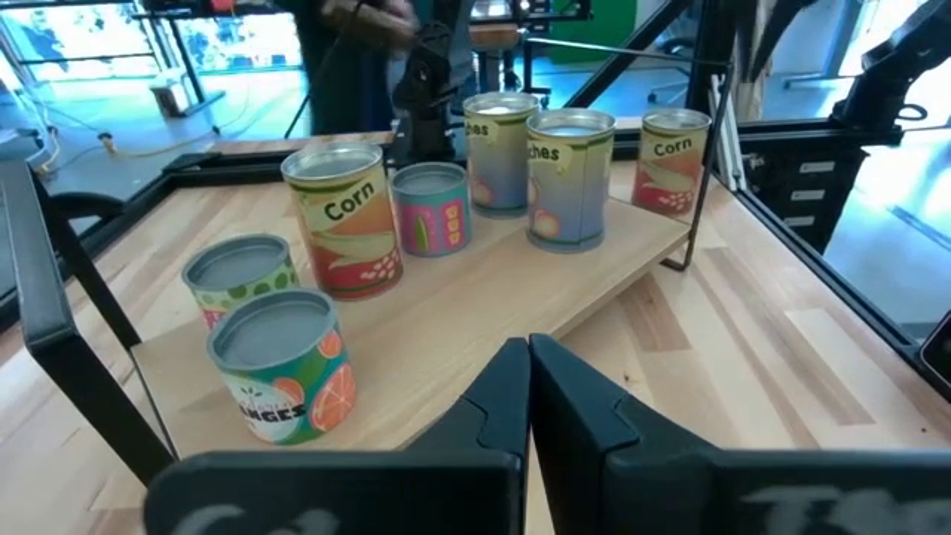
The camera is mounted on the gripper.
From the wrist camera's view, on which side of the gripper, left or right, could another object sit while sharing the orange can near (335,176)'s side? Left.
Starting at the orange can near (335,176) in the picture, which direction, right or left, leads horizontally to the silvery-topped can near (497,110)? Right.
